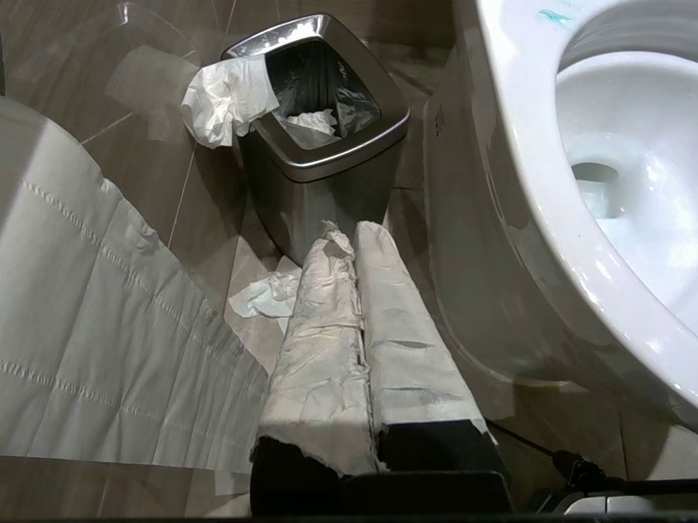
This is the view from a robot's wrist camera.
Range to pixel (x=60, y=40), in mm?
Answer:
277 mm
Pixel (x=230, y=364) vs pixel (x=675, y=25): is the first one nearer the camera? True or false?
Answer:
true
Is it the case that pixel (x=646, y=102) is closer to the camera than pixel (x=3, y=266)? True or false?
Answer:
false
which one is more distant pixel (x=555, y=280) or pixel (x=63, y=65)
Answer:
pixel (x=555, y=280)
What is the distance between pixel (x=60, y=40) and pixel (x=646, y=102), measured point to point, in mm?
Answer:
600 mm
